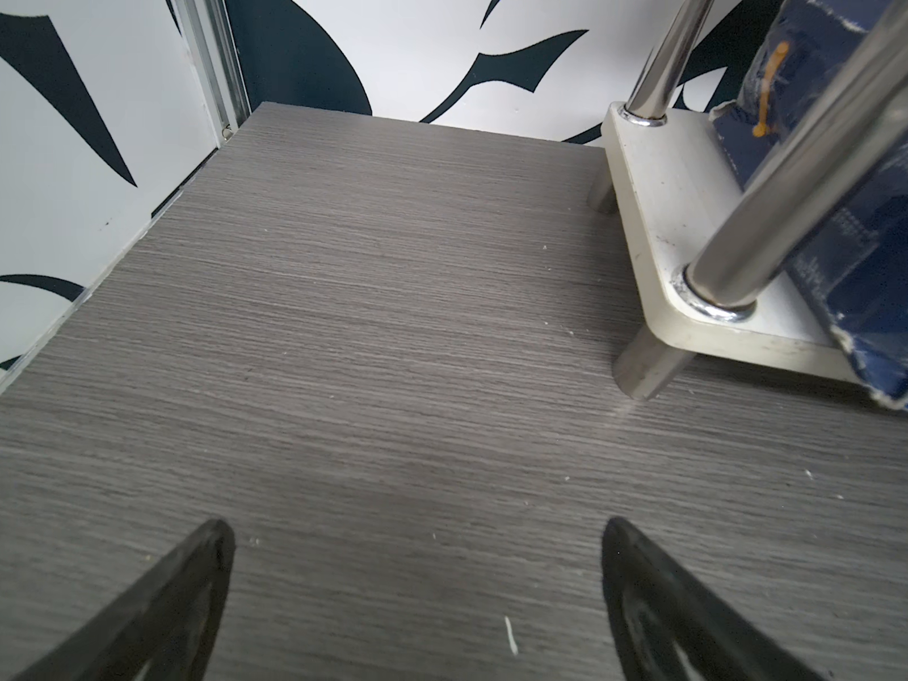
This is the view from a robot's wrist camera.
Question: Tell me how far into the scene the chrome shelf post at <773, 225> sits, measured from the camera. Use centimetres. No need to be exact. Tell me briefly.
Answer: Roughly 13 cm from the viewpoint.

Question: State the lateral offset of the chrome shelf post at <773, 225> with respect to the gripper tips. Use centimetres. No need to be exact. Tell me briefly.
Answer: Probably 12 cm right.

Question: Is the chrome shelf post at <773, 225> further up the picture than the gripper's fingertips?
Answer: Yes.

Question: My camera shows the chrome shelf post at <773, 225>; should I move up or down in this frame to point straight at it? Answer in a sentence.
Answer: Shift up.

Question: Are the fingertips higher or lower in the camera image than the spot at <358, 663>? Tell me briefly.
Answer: In the camera image, the fingertips appear higher than the spot at <358, 663>.

